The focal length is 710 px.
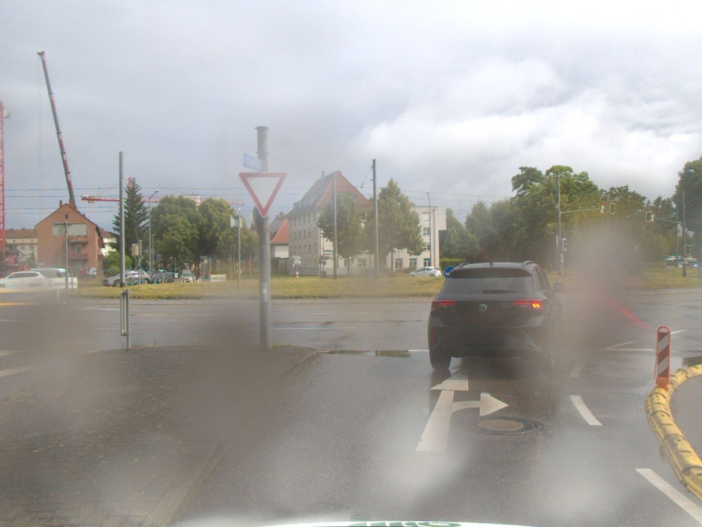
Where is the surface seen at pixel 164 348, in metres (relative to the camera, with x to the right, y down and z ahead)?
(-3.34, 1.45, 12.80)

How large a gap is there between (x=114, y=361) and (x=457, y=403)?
579 centimetres

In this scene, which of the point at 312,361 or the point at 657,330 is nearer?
the point at 657,330

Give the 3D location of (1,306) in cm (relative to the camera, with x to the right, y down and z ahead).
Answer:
(-1505, 176, 3084)

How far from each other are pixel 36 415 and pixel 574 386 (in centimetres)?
611

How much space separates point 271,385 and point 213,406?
1.43 m

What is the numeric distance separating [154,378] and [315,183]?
14.6 ft

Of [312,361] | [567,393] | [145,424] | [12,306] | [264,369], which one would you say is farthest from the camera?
[12,306]

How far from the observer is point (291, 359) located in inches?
432

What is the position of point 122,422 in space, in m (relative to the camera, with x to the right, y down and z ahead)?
(-2.06, 1.36, 6.44)

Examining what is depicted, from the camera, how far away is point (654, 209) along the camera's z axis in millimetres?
69918

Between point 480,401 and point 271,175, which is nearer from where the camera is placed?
point 480,401

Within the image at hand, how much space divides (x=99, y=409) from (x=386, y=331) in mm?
4109

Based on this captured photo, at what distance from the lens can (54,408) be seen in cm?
729

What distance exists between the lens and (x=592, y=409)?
24.8 ft

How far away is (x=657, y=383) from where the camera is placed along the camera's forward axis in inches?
328

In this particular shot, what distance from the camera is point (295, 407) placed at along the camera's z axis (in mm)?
7804

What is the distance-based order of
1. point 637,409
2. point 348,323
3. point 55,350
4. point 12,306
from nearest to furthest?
point 637,409, point 55,350, point 348,323, point 12,306

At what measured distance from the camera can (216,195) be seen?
12.3 m

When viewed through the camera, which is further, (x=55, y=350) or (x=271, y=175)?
(x=55, y=350)

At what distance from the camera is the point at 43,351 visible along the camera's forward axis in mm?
14293

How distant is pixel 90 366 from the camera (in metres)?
10.5

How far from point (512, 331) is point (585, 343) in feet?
3.57
